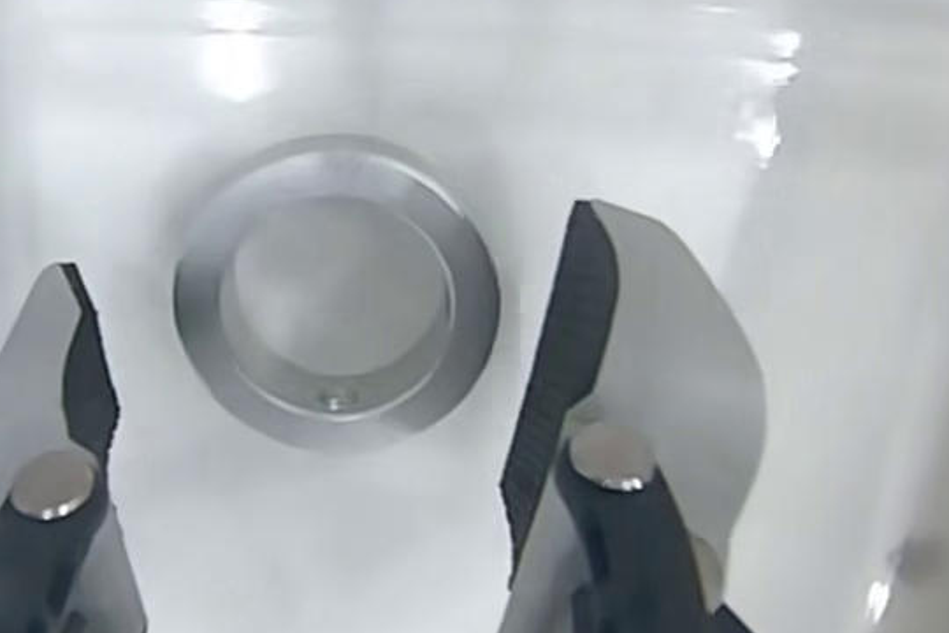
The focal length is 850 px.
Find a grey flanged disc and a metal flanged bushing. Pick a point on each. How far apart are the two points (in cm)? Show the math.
Grey flanged disc: pixel (304, 405), depth ≈ 14.0 cm
Metal flanged bushing: pixel (336, 283), depth ≈ 14.0 cm
Gap across the image ≈ 2.1 cm
Depth gap = 14.0 - 14.0 = 0.0 cm
Straight-line distance = sqrt(gap across the image^2 + depth gap^2) = sqrt(2.1^2 + 0.0^2) = 2.1 cm
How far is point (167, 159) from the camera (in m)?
0.138
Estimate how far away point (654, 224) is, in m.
0.112
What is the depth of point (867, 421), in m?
0.152
